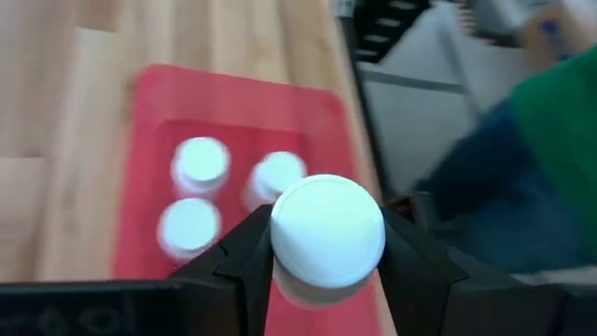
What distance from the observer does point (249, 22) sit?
15.26 inches

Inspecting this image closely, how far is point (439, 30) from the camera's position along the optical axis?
2103 millimetres

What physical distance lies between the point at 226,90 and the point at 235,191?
0.319ft

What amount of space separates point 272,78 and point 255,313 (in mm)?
325

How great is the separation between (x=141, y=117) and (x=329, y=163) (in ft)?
0.590

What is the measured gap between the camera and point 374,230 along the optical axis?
0.091 metres

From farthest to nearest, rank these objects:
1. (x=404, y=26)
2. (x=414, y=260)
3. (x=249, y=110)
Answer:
(x=404, y=26) > (x=249, y=110) > (x=414, y=260)

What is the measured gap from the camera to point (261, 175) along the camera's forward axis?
0.237 m

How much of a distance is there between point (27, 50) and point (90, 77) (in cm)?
5.5

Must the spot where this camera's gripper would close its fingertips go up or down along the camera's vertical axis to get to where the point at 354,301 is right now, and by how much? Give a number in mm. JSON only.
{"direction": "down", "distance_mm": 94}

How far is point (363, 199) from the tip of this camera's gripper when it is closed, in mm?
20

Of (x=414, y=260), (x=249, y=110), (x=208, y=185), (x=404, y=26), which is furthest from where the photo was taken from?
(x=404, y=26)

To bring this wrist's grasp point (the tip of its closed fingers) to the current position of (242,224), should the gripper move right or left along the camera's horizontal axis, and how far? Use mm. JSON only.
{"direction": "left", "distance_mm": 28}

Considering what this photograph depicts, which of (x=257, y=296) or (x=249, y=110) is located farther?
(x=249, y=110)

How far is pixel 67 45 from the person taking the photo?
291 mm

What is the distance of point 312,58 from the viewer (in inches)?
15.92

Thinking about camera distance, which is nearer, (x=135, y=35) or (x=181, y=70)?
(x=181, y=70)

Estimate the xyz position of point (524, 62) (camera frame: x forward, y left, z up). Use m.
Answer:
(2.455, -1.843, 0.893)

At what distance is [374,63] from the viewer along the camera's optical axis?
718mm

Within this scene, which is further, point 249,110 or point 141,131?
point 249,110

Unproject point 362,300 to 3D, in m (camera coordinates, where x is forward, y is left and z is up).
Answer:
(0.251, -0.052, -0.108)

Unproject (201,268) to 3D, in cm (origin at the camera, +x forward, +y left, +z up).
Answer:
(6.4, 2.1, -2.1)

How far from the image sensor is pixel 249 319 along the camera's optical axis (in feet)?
0.243

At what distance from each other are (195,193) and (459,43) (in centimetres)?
244.4

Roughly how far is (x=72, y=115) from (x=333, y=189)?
28.2cm

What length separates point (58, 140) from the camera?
258mm

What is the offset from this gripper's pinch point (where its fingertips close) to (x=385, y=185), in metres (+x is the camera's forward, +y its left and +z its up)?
(0.258, -0.093, 0.001)
